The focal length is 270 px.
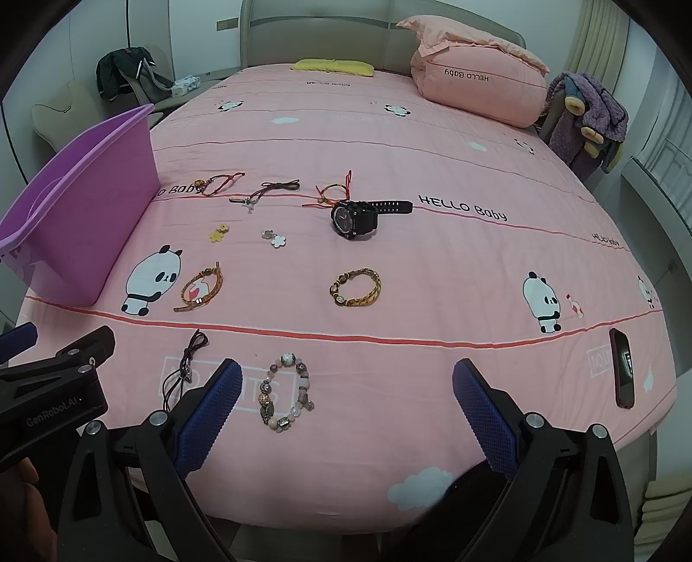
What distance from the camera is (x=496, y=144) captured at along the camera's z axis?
2.397ft

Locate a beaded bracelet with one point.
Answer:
[286,394]

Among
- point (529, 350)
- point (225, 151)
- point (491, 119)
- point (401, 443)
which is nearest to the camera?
point (401, 443)

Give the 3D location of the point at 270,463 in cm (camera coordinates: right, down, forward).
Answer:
(-7.3, 15.9, 20.7)

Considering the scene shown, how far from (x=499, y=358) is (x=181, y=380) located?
37.1 centimetres

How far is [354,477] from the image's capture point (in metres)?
0.208

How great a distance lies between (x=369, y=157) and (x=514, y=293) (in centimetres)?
39.9

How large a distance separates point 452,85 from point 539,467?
1.264 meters

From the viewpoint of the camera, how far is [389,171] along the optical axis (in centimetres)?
49.1

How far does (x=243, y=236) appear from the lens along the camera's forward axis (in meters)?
0.352

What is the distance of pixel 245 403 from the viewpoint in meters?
0.234

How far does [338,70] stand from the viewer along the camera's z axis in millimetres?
1093

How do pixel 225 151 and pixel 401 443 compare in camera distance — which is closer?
pixel 401 443

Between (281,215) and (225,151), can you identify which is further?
(225,151)

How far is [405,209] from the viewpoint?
0.413 meters

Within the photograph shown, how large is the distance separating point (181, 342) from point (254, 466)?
0.158m

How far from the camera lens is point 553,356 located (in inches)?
11.37

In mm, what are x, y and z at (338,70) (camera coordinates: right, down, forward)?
(-51, -1256, 1095)

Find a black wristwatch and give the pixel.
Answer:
(359, 215)
